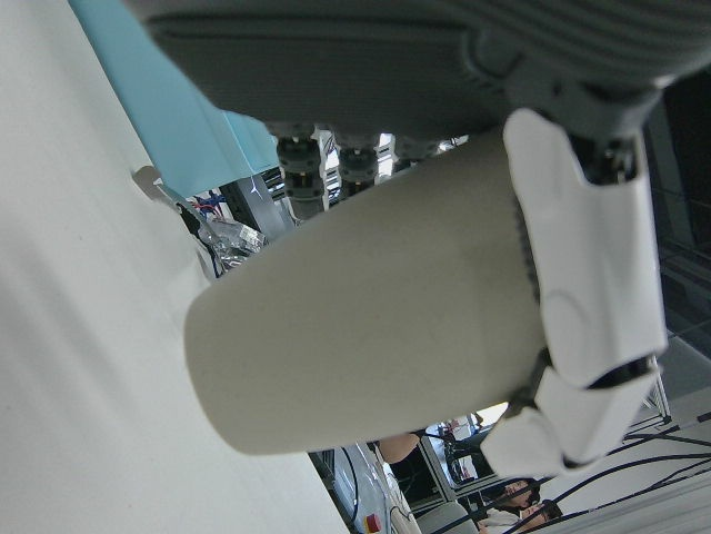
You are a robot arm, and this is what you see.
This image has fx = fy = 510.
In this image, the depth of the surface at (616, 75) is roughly 61 mm.
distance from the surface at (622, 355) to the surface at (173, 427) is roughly 351 mm
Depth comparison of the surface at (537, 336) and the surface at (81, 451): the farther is the surface at (81, 451).
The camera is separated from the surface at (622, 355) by 78 mm.
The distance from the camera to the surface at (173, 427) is 366 mm.
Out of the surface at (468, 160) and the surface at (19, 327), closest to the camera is the surface at (468, 160).
